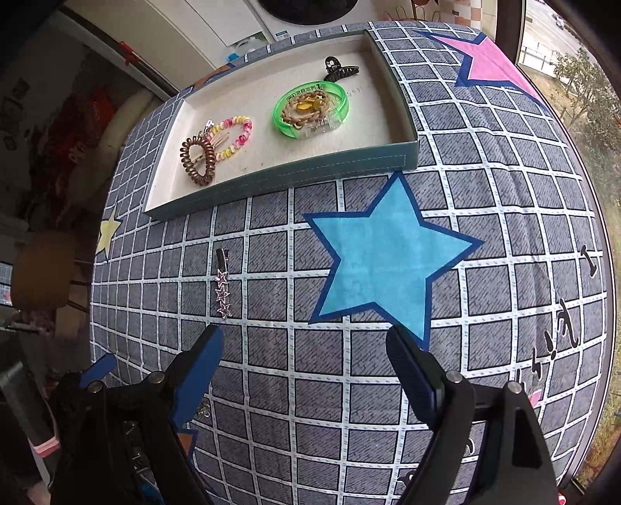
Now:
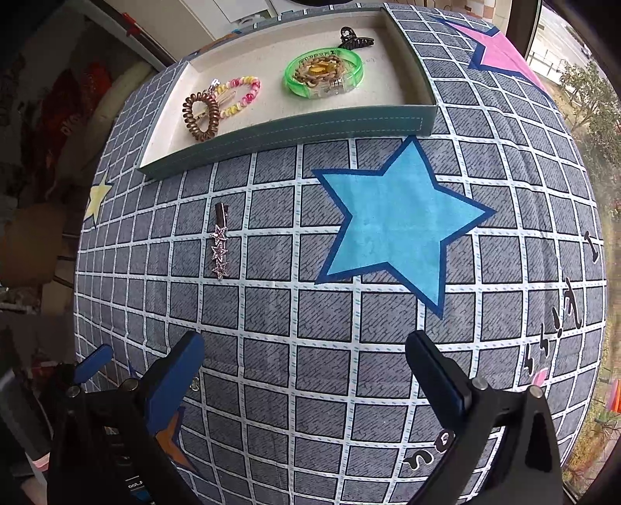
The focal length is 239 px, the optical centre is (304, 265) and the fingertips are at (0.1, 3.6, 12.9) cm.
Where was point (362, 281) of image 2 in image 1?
[351, 321]
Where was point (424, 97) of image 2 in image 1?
[408, 130]
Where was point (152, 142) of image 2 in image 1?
[155, 185]
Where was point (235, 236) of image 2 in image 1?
[236, 279]
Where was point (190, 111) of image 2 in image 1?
[188, 156]
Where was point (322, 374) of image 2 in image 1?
[318, 403]
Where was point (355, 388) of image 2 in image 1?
[348, 415]
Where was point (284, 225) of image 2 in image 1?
[279, 269]
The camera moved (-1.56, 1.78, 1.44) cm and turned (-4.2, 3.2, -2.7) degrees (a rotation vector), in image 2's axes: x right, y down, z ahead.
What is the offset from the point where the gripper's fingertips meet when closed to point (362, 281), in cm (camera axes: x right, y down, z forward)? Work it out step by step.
Match in image 1: (351, 321)
Lens distortion: small
With the camera's turn undone = (351, 321) rotated by (4.2, -3.2, 2.7) degrees = (334, 304)
Disparity in x = 334 − 362 = -28 px
Pixels from centre = 334 − 304 = 30 px
Depth = (focal length × move right − pixels from centre × move ahead) / disparity = (239 × (-1.56) − 30 × 1.44) / (-28) = (-372.84 − 43.2) / (-28) = -416.04 / (-28) = 14.9 cm
Right of the camera = (x − centre x) × depth / focal length = (362 − 304) × 14.9 / 239 = 3.6 cm
Down from the camera = (y − centre y) × depth / focal length = (281 − 265) × 14.9 / 239 = 1.0 cm
From the fingertips = (right, down, depth) − fingertips = (3.6, 1.0, 14.9) − (0.1, 3.6, 12.9) = (3.5, -2.6, 2.0) cm
Between the fingers? no
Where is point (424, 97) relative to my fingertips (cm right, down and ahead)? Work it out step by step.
Match in image 1: (408, 130)
Lens distortion: too large to triangulate
Estimated depth ≈ 13.4 cm
Right of the camera ≈ 9.4 cm
Down from the camera ≈ -13.0 cm
From the fingertips = (right, down, depth) − fingertips = (9.4, -13.0, 13.4) − (0.1, 3.6, 12.9) = (9.3, -16.6, 0.5) cm
Between the fingers? no
